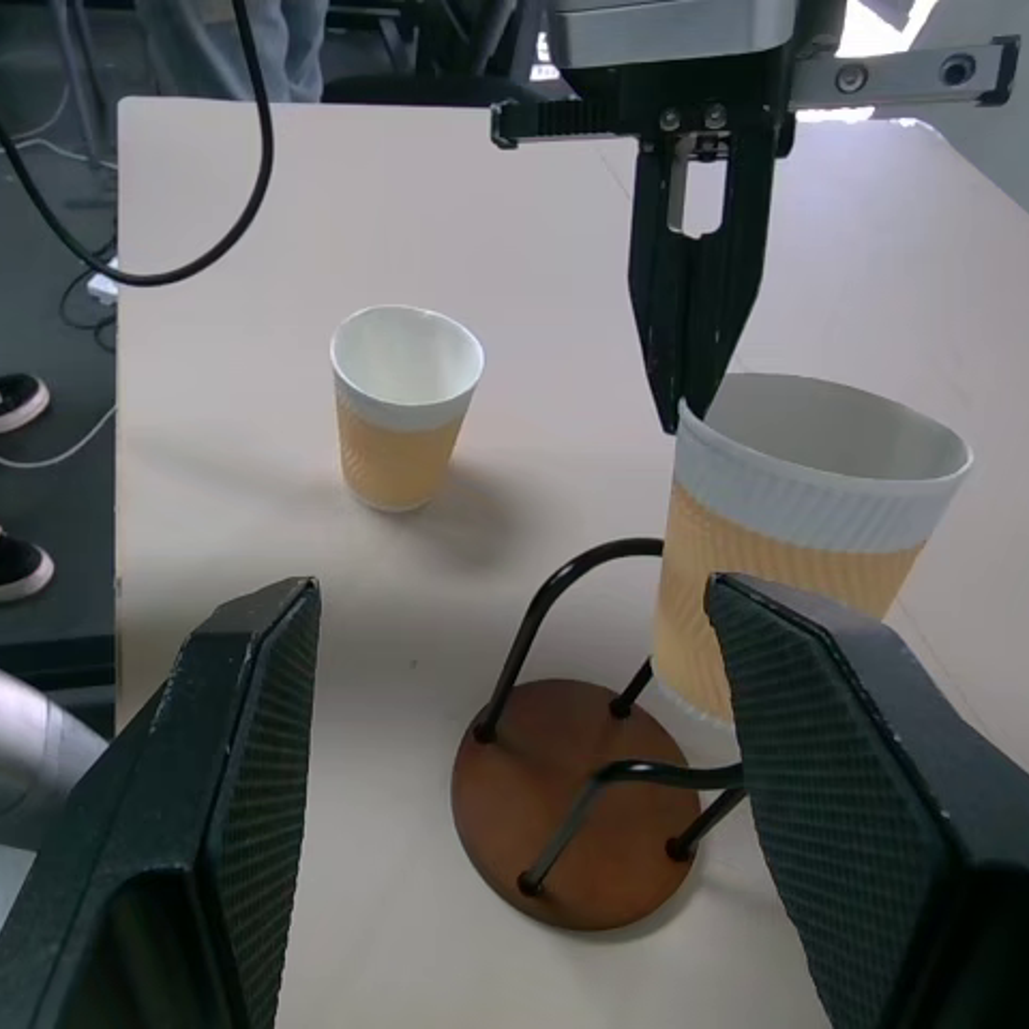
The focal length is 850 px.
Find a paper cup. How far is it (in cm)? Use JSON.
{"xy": [813, 483], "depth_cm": 19.8}
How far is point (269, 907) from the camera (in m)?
0.071
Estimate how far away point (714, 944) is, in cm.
32.9
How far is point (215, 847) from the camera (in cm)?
6.1
